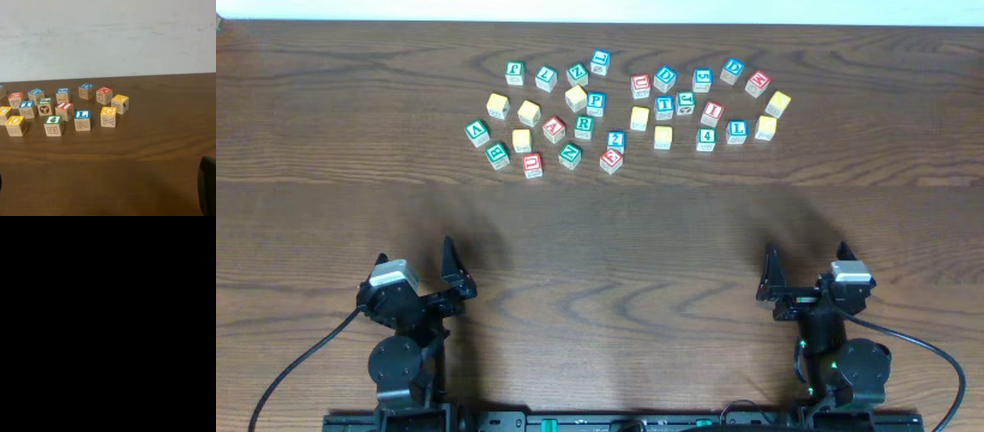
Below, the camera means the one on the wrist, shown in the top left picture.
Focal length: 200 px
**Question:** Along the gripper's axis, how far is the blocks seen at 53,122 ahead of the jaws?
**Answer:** The blocks seen at 53,122: 25.5 cm.

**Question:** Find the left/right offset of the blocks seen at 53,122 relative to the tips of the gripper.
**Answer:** Roughly 8.1 cm to the left for the blocks seen at 53,122.

